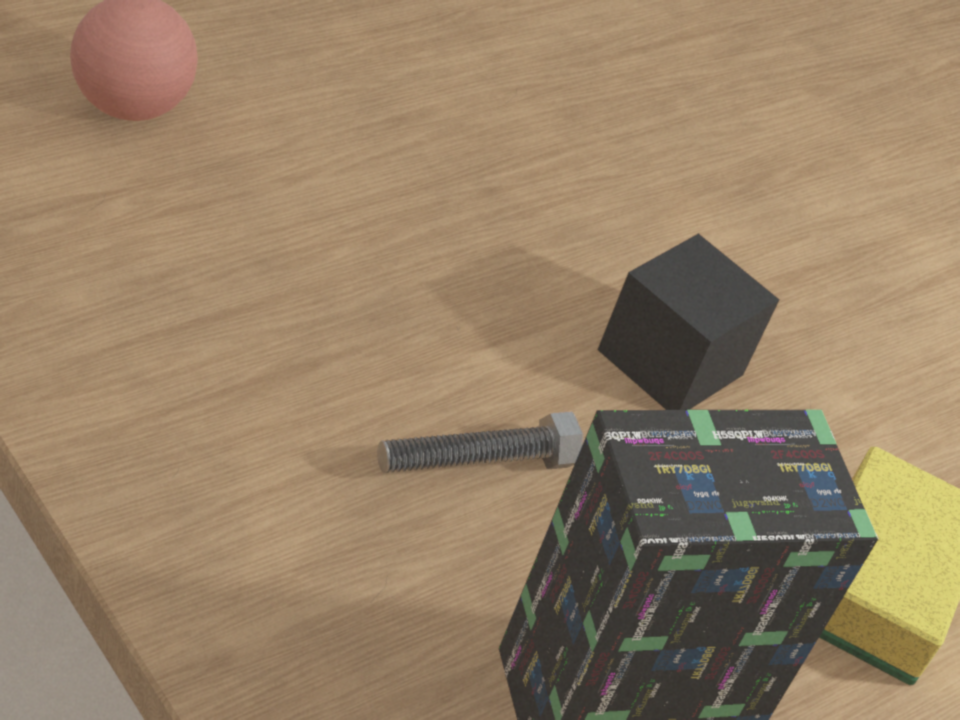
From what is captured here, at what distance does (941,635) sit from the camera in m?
0.868

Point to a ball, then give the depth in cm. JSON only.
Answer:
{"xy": [133, 58], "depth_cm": 98.9}

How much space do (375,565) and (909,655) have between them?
247mm

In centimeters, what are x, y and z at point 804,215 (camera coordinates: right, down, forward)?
(18.9, -8.4, 111.9)

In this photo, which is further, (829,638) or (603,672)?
(829,638)

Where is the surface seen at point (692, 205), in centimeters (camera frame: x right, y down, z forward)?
(12.2, -8.9, 110.1)

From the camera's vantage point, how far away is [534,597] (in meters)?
0.804

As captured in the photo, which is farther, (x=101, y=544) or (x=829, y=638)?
(x=829, y=638)

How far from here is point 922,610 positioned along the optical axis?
2.874ft

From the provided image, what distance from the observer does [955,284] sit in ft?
3.634

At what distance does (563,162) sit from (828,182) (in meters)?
0.167

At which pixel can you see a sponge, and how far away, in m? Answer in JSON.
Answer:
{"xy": [901, 569], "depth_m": 0.891}

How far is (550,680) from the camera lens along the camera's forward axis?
785mm

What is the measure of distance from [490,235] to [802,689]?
30.9 cm

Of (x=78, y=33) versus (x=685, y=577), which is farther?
(x=78, y=33)

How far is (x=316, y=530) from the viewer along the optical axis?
0.871 meters

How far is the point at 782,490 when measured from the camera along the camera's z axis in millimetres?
731

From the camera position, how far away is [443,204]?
3.444 feet

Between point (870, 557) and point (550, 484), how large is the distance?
0.507 feet
